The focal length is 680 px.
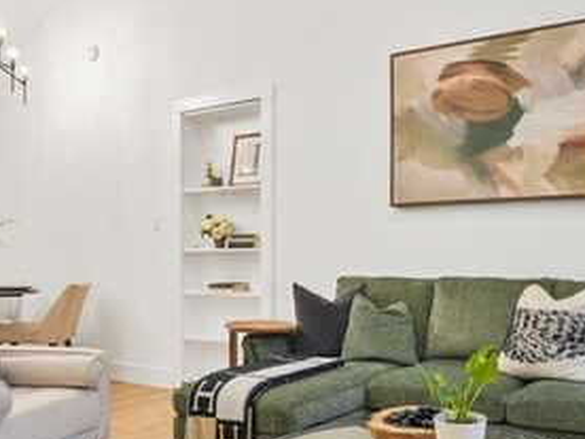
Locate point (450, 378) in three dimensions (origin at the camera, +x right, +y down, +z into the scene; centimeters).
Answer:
(72, 73, 298)

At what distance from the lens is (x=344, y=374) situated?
10.2 feet

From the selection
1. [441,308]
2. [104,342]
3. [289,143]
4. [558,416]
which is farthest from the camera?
[104,342]

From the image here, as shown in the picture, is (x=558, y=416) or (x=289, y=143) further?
(x=289, y=143)

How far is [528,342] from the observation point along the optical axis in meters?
2.97

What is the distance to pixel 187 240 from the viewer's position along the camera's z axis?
5.39 metres

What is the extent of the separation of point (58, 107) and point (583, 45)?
4554 mm

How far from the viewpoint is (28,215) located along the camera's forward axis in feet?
21.4

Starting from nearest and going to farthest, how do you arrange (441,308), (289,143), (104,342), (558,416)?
(558,416)
(441,308)
(289,143)
(104,342)

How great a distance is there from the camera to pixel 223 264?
5329 mm

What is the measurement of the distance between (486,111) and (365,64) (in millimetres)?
928

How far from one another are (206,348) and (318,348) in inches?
76.4

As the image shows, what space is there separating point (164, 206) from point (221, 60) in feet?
4.01

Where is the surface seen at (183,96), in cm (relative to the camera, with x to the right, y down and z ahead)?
(-82, -94, 542)

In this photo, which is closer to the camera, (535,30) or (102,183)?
(535,30)

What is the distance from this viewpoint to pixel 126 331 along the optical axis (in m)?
5.71

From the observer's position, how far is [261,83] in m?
4.89

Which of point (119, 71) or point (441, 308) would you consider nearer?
point (441, 308)

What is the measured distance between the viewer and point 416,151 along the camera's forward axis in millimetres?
4059

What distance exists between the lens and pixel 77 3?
20.4 ft

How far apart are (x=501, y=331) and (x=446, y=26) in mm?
1886

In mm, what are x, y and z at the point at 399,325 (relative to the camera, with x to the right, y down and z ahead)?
(565, 555, 3456)

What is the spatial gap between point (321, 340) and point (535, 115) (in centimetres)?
171
